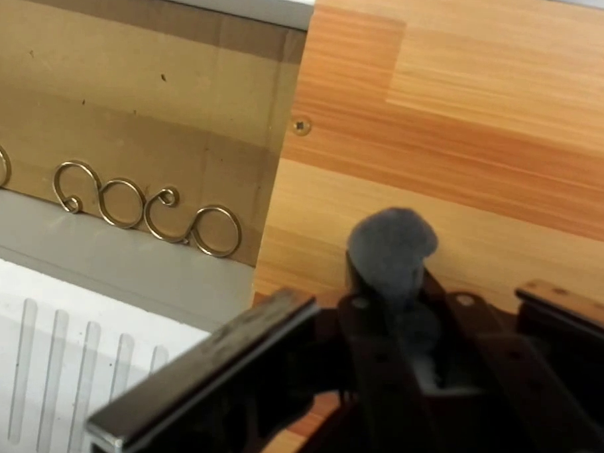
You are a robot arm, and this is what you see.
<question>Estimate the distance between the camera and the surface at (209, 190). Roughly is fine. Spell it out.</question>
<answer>Thirty-three centimetres.</answer>
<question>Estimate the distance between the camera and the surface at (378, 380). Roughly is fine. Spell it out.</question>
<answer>Nine centimetres.</answer>
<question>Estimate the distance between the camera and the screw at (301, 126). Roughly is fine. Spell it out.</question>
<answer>Twenty-one centimetres.</answer>
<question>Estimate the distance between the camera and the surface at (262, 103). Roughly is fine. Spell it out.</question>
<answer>Thirty-one centimetres.</answer>
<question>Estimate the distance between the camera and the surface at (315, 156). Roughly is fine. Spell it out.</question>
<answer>Twenty-one centimetres.</answer>
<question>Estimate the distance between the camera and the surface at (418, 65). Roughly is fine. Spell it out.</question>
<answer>Nineteen centimetres.</answer>
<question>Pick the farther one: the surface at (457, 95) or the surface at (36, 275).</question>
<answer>The surface at (36, 275).</answer>
